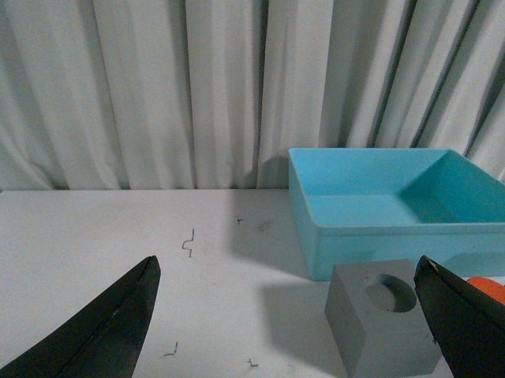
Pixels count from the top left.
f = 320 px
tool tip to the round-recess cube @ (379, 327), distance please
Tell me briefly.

My estimate: 22.7 centimetres.

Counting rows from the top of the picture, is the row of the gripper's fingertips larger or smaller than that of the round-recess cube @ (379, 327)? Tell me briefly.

The row number is smaller for the gripper's fingertips.

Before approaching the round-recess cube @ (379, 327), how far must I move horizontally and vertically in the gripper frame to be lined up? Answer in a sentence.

You'd move 10.5 centimetres right and 17.3 centimetres down.

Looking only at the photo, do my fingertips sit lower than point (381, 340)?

No.

